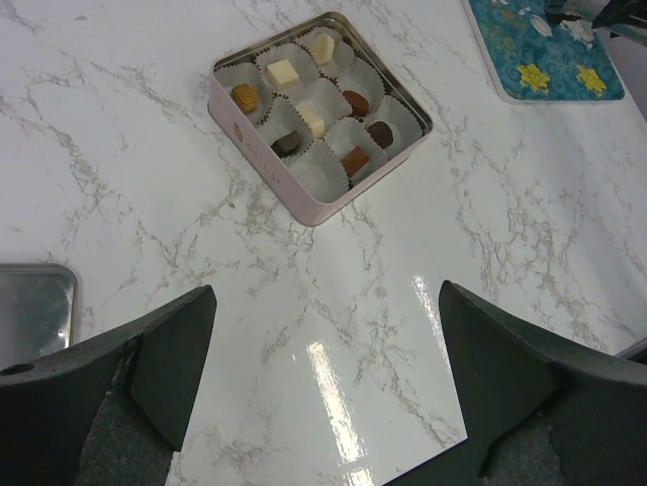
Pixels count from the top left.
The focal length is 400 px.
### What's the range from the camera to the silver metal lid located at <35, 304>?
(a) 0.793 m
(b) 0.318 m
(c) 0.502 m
(b) 0.318 m

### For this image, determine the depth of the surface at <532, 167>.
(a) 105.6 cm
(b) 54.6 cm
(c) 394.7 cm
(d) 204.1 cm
(b) 54.6 cm

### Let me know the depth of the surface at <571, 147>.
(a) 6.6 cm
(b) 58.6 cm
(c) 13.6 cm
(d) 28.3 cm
(b) 58.6 cm

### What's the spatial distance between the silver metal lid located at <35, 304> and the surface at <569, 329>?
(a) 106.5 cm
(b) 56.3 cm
(b) 56.3 cm

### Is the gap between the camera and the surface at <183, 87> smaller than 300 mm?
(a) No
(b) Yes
(a) No

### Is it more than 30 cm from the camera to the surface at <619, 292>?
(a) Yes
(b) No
(a) Yes

